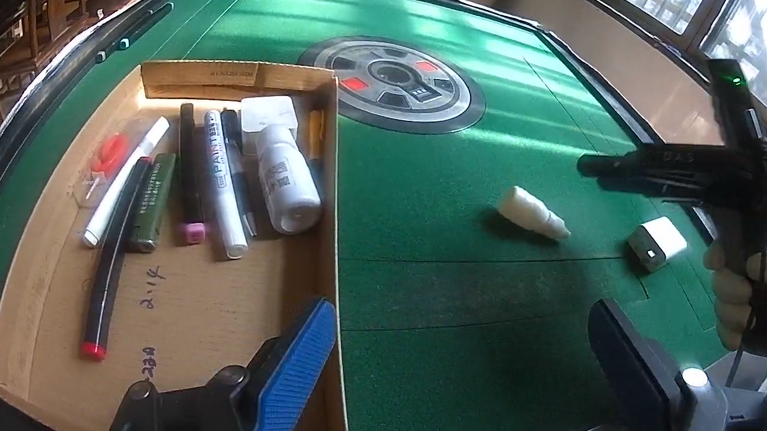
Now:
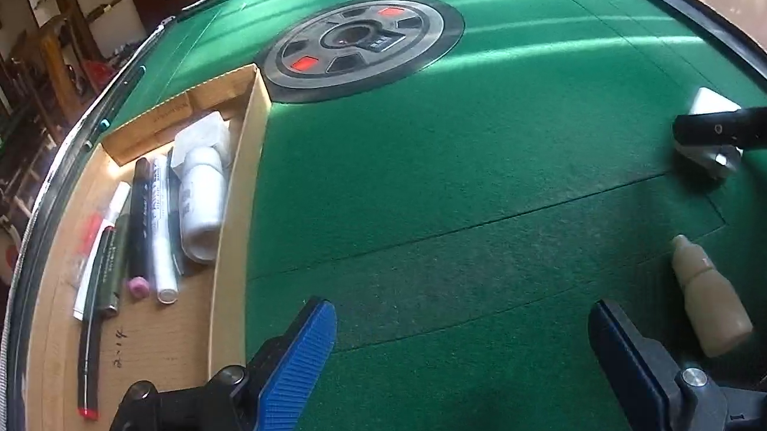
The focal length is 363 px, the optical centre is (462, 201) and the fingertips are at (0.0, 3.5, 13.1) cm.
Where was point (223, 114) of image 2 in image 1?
[292, 101]
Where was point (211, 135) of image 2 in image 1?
[287, 118]
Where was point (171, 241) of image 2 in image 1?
[237, 199]
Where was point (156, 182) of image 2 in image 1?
[216, 136]
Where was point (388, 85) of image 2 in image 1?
[430, 135]
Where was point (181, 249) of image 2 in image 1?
[265, 213]
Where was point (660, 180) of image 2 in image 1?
[612, 261]
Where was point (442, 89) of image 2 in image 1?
[472, 154]
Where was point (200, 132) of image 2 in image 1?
[274, 110]
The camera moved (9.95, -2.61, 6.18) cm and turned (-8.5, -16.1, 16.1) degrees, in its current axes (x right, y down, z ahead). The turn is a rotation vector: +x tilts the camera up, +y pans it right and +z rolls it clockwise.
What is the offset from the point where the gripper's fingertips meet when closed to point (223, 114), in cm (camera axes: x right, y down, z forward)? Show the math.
In image 1: (292, 101)
Lens distortion: too large to triangulate
Depth by eye ≈ 25.2 cm
Right of the camera ≈ -20.1 cm
Down from the camera ≈ -7.4 cm
From the fingertips = (right, down, depth) − fingertips = (-20.1, -7.4, 25.2) − (0.0, 3.5, 13.1) = (-20.1, -10.9, 12.1) cm
Between the fingers? no
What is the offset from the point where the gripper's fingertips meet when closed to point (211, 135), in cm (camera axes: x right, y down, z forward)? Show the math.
In image 1: (287, 118)
Lens distortion: too large to triangulate
Depth by eye ≈ 21.1 cm
Right of the camera ≈ -17.9 cm
Down from the camera ≈ -4.7 cm
From the fingertips = (right, down, depth) − fingertips = (-17.9, -4.7, 21.1) − (0.0, 3.5, 13.1) = (-17.9, -8.2, 8.0) cm
Between the fingers? no
